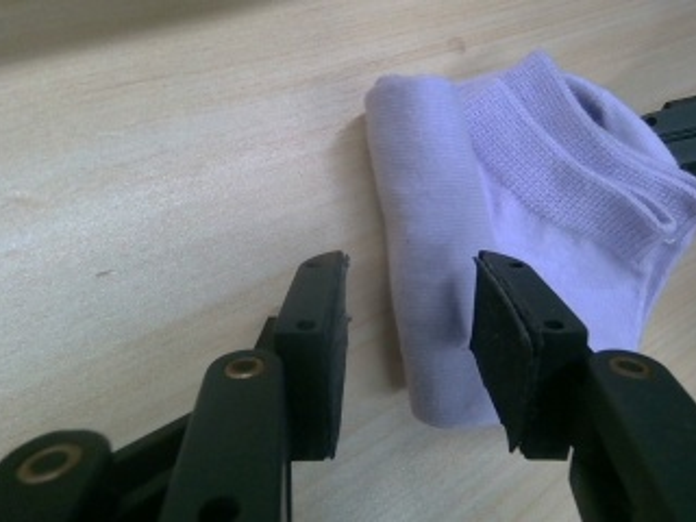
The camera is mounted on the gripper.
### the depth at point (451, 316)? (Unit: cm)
9.9

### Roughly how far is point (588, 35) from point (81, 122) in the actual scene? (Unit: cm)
16.9

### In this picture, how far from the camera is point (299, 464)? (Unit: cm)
11.7

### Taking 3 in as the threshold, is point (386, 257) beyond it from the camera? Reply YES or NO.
YES

